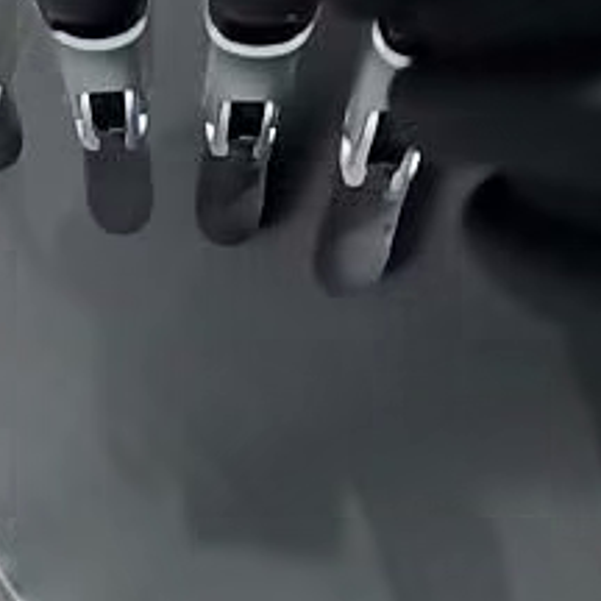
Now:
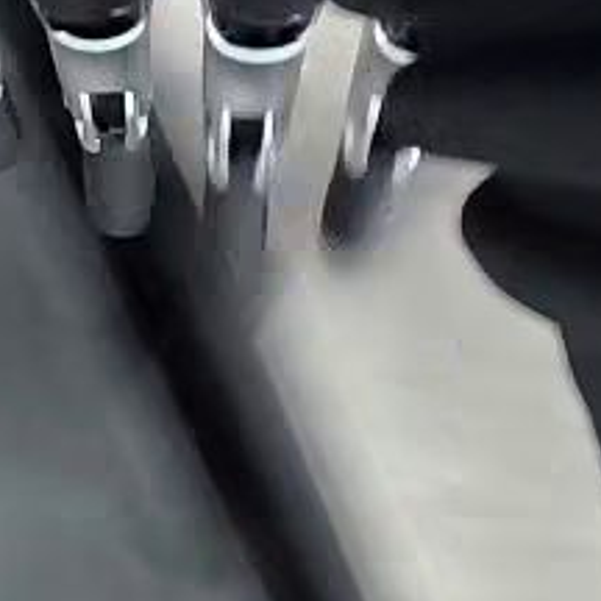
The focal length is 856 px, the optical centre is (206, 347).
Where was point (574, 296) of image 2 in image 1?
on the gripper
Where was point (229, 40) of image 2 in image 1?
on the gripper
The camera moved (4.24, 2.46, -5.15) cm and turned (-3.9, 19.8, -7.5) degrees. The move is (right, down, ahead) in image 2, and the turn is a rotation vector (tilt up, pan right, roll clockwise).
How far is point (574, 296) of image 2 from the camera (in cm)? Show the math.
Match in image 1: it moves with the camera, so can't triangulate
Depth by eye ≈ 6.7 cm
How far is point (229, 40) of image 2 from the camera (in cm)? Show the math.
Match in image 1: it moves with the camera, so can't triangulate
Depth by eye ≈ 11.6 cm
